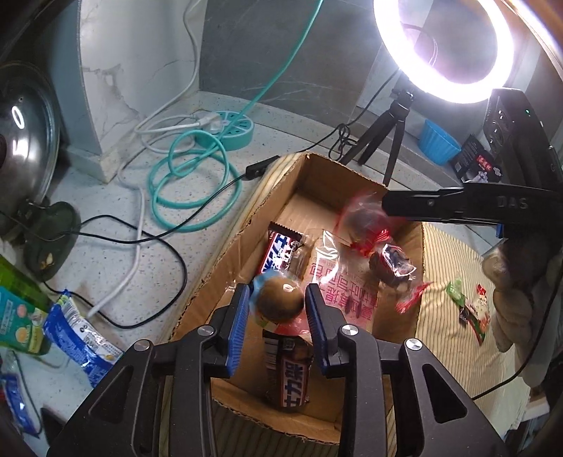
further back: the cardboard box located at (x=310, y=176) or the brown ball snack located at (x=280, y=299): the cardboard box
depth of the point at (x=362, y=339): 0.070 m
closer: the point at (x=303, y=143) or the point at (x=209, y=145): the point at (x=209, y=145)
distance from the cardboard box located at (x=310, y=176) to the point at (x=303, y=143): 0.200 m
the point at (x=294, y=271) vs the point at (x=223, y=179) farther: the point at (x=223, y=179)
3D distance between the brown ball snack located at (x=280, y=299) and the point at (x=223, y=179): 0.243 m
depth reading for the point at (x=305, y=65): 0.321 m
